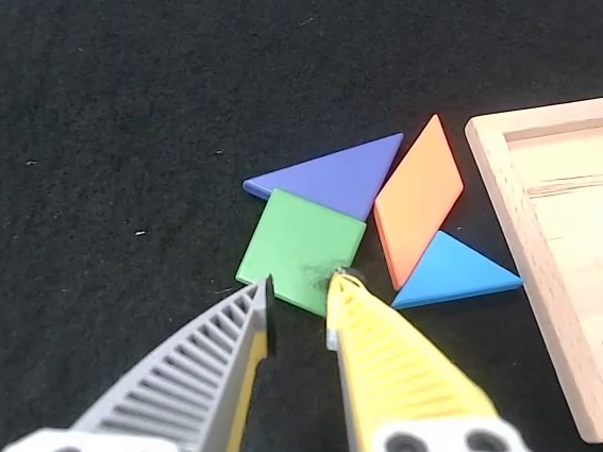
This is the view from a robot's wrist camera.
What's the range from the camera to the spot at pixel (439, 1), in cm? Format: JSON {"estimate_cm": 22.2}
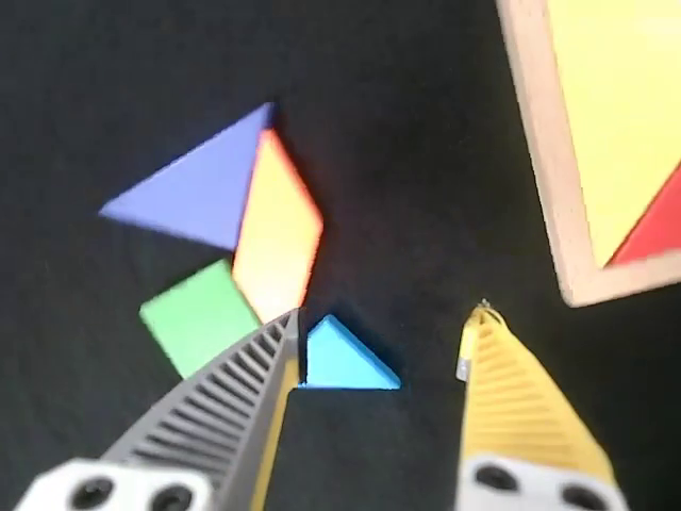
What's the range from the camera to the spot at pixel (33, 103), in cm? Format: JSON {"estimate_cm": 15.7}
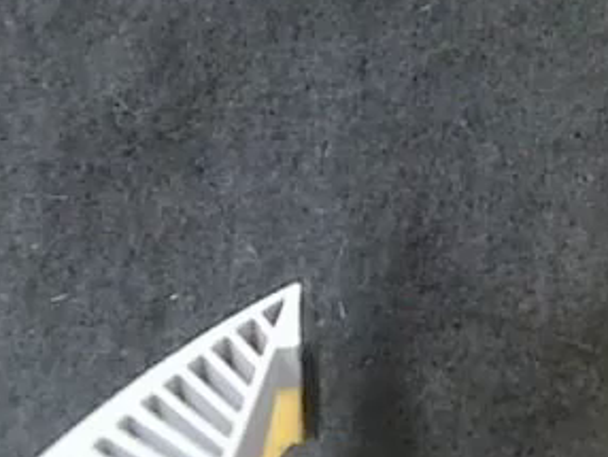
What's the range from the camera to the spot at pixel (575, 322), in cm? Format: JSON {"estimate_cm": 13.1}
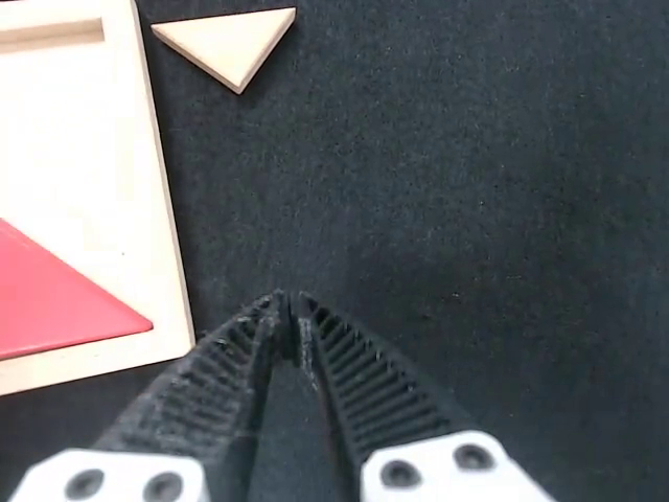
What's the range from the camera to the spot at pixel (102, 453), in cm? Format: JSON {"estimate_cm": 8.0}
